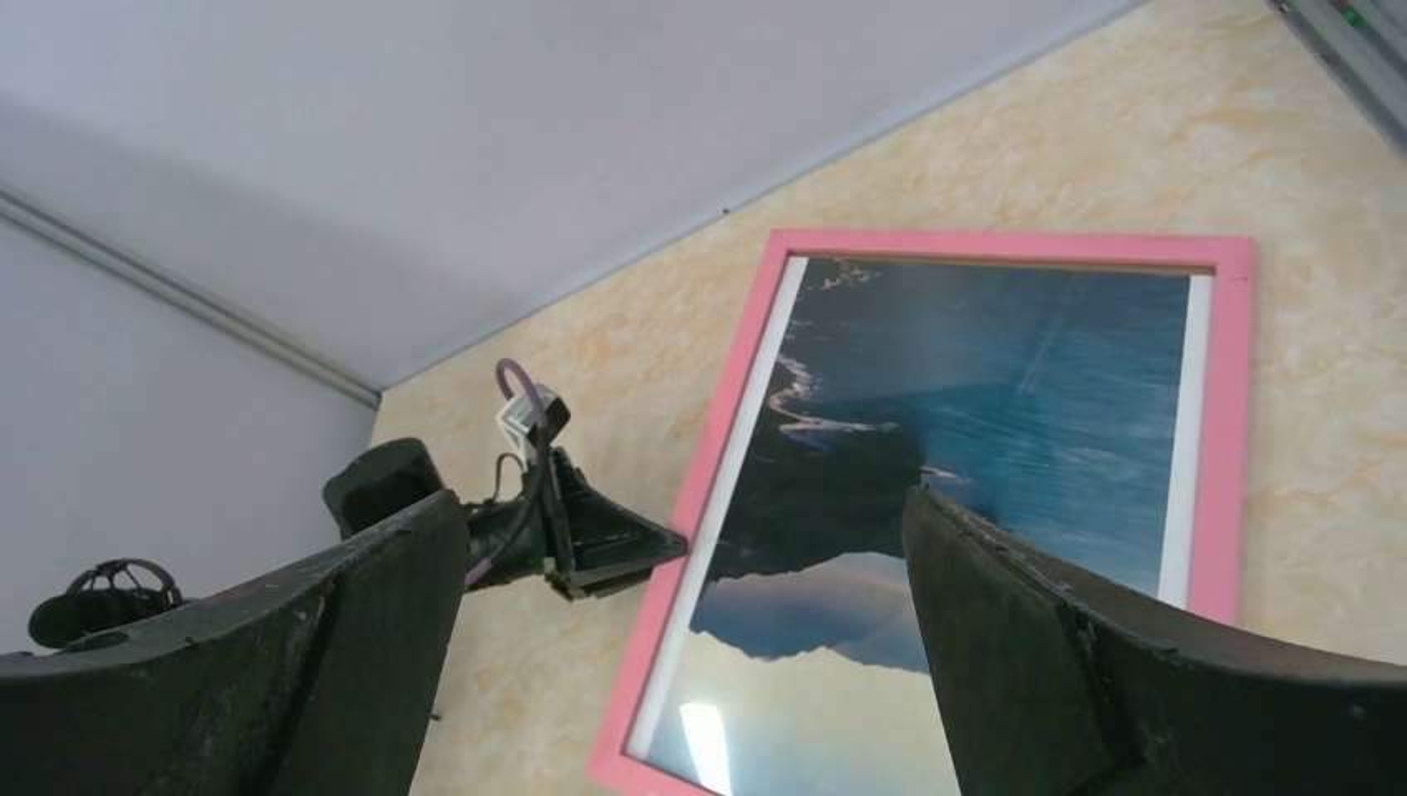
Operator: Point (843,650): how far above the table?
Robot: ~0.0 centimeters
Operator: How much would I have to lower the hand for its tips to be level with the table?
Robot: ~36.1 centimeters
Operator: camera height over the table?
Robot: ~47.5 centimeters
